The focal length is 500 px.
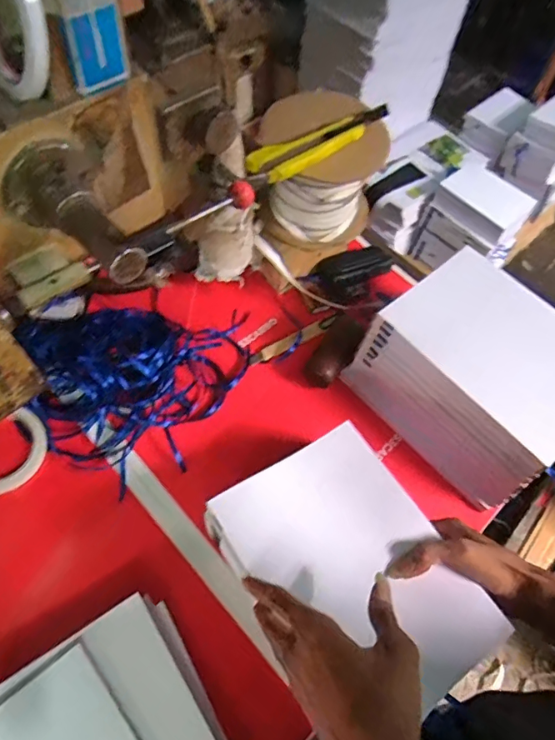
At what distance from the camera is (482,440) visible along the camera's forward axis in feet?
1.729

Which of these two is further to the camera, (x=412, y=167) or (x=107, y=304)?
(x=412, y=167)

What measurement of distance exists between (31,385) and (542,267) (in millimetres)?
2113

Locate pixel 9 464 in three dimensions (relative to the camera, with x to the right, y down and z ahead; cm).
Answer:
(-29.9, 10.6, 55.5)

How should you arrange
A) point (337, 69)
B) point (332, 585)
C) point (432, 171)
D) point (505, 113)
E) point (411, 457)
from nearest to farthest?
point (332, 585) → point (411, 457) → point (337, 69) → point (432, 171) → point (505, 113)

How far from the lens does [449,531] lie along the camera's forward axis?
48.8 centimetres

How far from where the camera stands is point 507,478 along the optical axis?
52.3 cm

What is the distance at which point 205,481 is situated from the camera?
573mm

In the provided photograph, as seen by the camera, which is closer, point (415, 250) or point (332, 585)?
point (332, 585)

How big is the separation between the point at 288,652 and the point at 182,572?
0.223 metres

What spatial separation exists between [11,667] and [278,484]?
0.310 metres

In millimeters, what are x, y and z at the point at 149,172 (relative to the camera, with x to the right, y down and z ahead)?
(-118, -181, 457)

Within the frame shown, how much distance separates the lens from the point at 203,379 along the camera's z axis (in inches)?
24.40

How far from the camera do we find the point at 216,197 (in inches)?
21.35

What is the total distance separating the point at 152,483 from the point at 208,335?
198 mm

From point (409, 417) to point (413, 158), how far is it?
132.8cm

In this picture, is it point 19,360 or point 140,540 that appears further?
point 140,540

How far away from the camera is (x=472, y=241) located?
1.511 metres

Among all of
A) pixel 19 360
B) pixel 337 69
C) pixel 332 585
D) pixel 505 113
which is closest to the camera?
pixel 19 360

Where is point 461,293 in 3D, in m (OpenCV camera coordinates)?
(0.232, -0.096, 0.626)

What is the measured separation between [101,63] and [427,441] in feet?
1.585

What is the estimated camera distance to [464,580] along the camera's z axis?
1.442 ft

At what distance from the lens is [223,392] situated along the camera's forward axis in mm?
625
